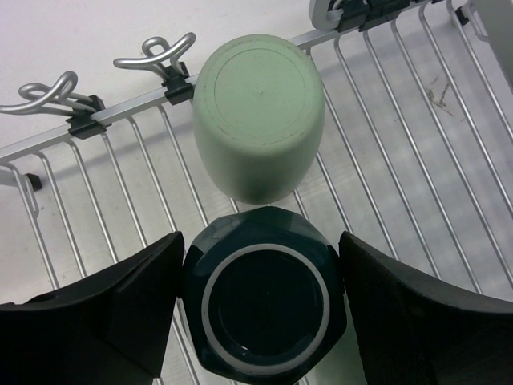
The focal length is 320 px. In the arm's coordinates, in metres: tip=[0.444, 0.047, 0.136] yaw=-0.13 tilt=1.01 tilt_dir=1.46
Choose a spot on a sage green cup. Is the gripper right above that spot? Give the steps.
Sage green cup: at (259, 103)
Where the gripper would land: (259, 235)
Gap right in the image ≈ 0.001 m
Gap up in the image ≈ 0.053 m
Image right, in the arm's axes = (cos(yaw), sin(yaw)) = (cos(-0.13), sin(-0.13)) = (0.992, -0.130)
Image up, in the arm's axes = (-sin(yaw), cos(yaw)) = (0.130, 0.992)
Move = gap right × image right + gap up × image up = 0.001 × (0.992, -0.130) + 0.053 × (0.130, 0.992) = (0.008, 0.052) m
Goal = tip + move = (0.444, 0.047) + (0.008, 0.052) = (0.452, 0.099) m
Distance to move = √(0.008² + 0.052²) = 0.053 m
Lined up (within 0.02 m)? 0.053 ≥ 0.02, so no
